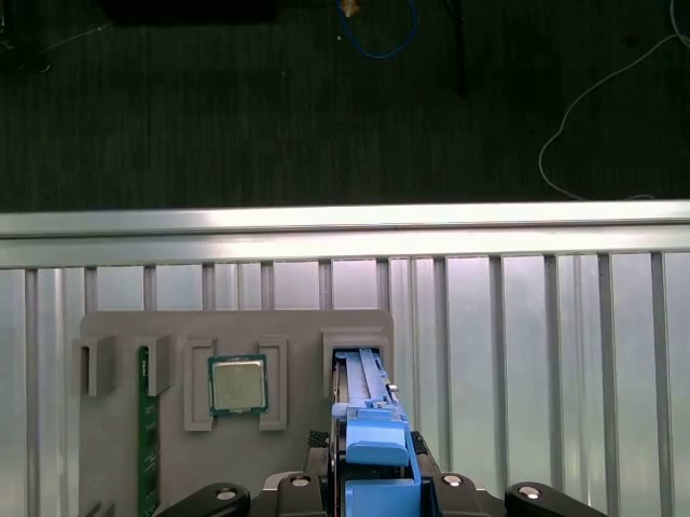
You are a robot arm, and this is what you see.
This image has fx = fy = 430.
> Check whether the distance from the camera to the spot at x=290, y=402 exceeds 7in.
yes
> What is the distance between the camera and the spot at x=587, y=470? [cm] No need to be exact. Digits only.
30
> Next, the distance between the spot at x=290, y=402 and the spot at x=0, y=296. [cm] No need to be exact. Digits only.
21
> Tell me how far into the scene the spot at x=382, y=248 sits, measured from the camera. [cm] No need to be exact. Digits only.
30
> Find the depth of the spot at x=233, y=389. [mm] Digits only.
269
